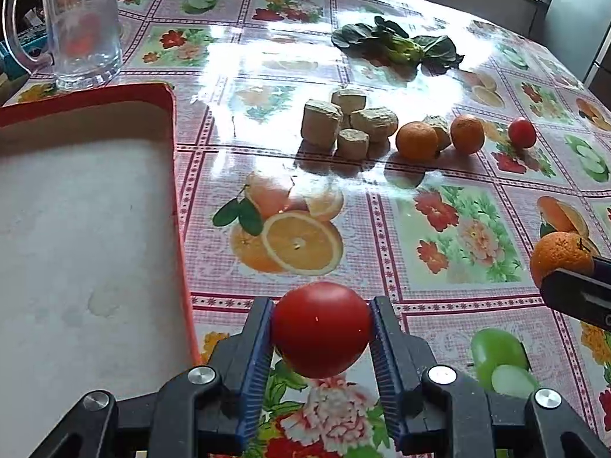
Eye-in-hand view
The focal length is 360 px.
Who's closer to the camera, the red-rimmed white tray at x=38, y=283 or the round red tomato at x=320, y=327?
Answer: the round red tomato
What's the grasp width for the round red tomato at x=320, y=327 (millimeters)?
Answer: about 30 mm
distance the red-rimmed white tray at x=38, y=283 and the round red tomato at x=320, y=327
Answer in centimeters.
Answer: about 16.6 cm
